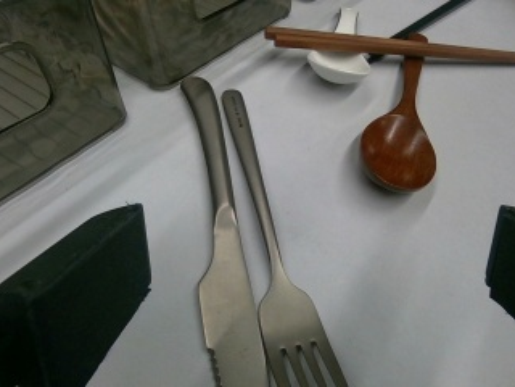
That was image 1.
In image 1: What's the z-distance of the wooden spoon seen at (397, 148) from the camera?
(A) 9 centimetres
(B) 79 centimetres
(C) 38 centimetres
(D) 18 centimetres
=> D
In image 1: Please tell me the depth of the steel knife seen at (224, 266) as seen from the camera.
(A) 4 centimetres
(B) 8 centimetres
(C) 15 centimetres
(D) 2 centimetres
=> C
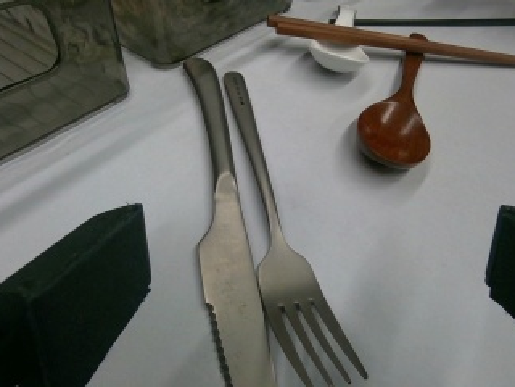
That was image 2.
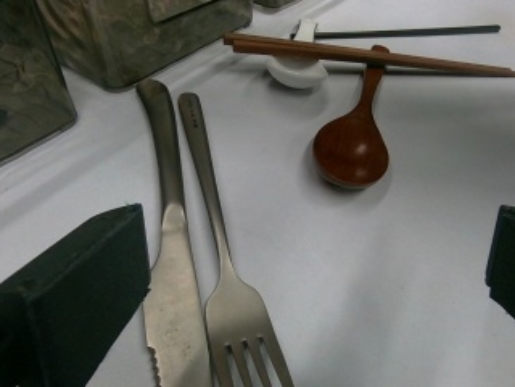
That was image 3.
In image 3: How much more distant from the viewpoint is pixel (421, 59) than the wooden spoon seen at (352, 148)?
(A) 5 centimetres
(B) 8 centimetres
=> B
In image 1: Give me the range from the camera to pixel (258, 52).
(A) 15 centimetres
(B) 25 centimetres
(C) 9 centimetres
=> B
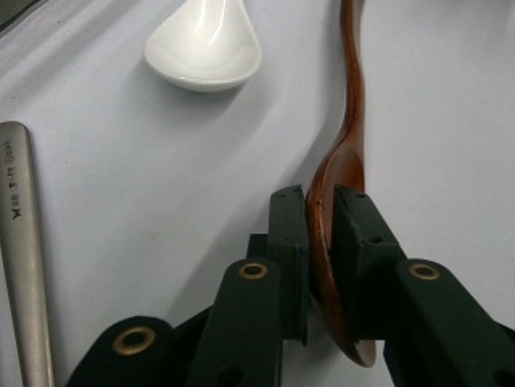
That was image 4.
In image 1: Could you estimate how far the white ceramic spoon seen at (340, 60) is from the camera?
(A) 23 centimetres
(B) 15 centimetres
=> A
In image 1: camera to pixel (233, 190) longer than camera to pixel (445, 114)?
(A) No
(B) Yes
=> A
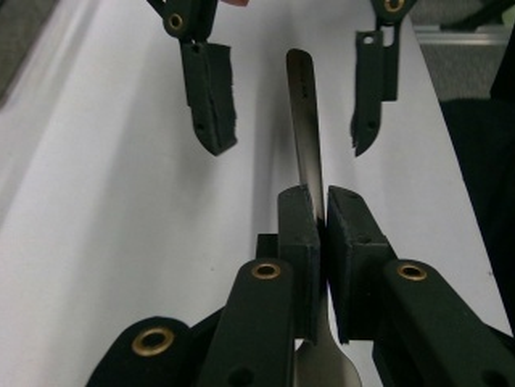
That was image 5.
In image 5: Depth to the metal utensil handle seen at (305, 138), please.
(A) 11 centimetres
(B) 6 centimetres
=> A
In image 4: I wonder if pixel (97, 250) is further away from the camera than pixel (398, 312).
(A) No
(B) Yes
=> B
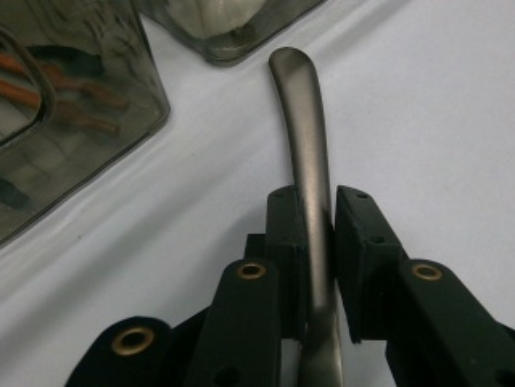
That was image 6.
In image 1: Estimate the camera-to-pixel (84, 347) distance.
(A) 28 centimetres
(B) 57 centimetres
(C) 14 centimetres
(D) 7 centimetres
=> D
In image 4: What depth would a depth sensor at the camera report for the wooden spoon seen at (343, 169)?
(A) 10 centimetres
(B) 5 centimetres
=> A
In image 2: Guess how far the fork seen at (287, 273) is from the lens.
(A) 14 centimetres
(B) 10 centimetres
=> A
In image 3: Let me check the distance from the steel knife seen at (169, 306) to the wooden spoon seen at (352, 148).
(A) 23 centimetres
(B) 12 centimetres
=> B
